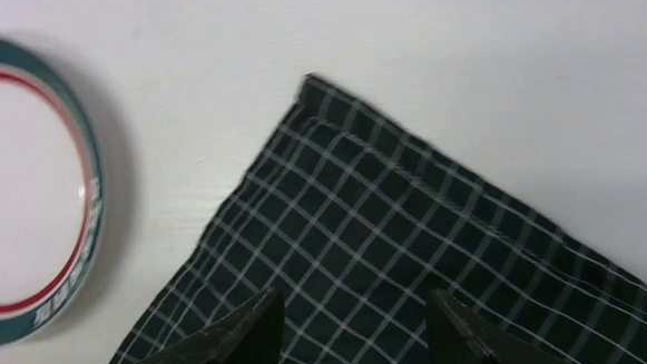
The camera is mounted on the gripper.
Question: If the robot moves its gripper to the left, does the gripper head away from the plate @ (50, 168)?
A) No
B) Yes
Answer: A

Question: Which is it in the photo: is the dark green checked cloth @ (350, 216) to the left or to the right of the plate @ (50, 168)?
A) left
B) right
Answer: B

